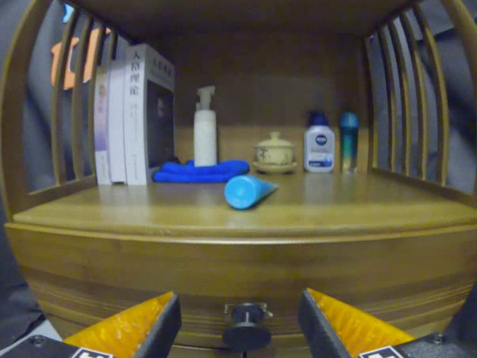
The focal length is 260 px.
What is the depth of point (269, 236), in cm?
18.7
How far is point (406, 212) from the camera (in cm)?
21.2
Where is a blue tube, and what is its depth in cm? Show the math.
Pixel: (246, 189)
Edges: (227, 202), (260, 179)
Span in the image = sqrt((260 - 227)^2 + (202 - 179)^2) = 40 px
Physical span: about 3.7 cm
Distance = focal length * physical span / span in the image = 260 * 3.7 / 40 = 24.1 cm
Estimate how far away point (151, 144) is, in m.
0.403
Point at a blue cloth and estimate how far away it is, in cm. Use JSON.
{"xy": [175, 173], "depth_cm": 40.0}
